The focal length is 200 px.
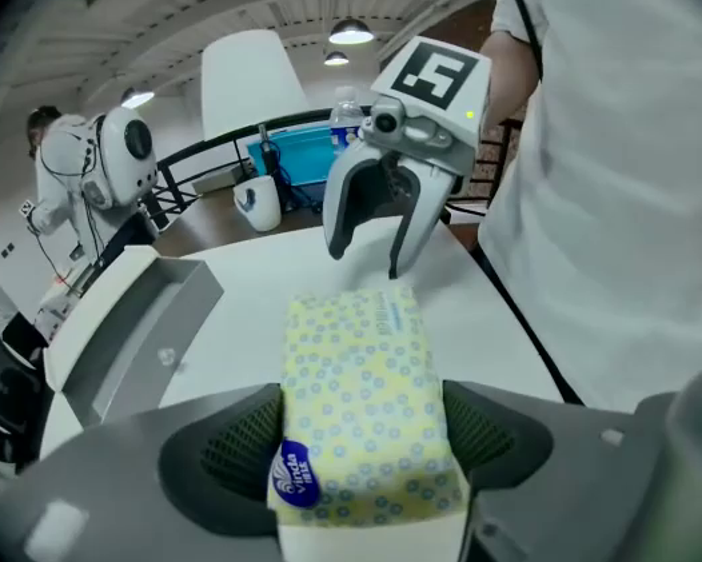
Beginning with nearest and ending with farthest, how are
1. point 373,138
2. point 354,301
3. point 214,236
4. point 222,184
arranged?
1. point 354,301
2. point 373,138
3. point 214,236
4. point 222,184

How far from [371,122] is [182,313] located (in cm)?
27.6

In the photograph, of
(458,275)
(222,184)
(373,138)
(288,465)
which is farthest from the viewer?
(222,184)

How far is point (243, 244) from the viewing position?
0.347 metres

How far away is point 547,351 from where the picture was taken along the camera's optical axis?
0.497ft

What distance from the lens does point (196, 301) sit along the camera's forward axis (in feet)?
0.710

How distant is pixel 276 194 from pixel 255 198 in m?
0.050

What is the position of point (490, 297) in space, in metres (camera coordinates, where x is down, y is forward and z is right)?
(0.019, 0.208, 0.166)

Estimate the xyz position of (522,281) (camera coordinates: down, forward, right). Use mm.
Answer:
(-1, 195, 206)

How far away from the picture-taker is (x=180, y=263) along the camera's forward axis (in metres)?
0.244

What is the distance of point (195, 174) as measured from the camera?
4.300ft

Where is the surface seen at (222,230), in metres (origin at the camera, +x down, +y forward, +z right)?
(-0.119, 0.427, -0.302)

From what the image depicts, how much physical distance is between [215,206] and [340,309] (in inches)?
26.44

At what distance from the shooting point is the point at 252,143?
0.473m

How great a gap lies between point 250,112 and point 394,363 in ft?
1.303

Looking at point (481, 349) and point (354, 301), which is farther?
point (481, 349)

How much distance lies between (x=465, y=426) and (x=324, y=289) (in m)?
0.209

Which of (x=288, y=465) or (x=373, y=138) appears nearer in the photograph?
(x=288, y=465)

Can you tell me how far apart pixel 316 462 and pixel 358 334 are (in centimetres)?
6.3

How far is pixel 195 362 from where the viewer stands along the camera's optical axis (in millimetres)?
189

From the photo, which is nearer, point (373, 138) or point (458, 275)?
point (373, 138)

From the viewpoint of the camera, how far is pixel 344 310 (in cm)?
11.9

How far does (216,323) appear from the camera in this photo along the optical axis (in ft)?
0.738
